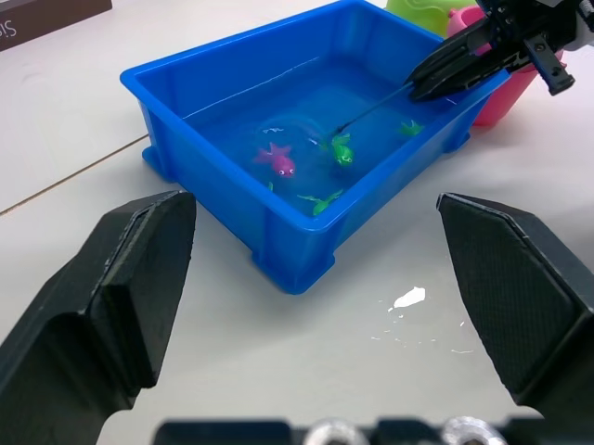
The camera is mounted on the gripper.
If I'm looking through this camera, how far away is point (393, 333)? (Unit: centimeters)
23.8 centimeters.
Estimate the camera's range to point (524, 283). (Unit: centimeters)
6.6 centimeters.
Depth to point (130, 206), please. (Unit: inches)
3.1 inches.
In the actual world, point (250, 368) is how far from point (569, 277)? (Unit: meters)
0.186 meters.
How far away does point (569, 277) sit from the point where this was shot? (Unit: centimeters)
5.9 centimeters.
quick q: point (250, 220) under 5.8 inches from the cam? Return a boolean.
False
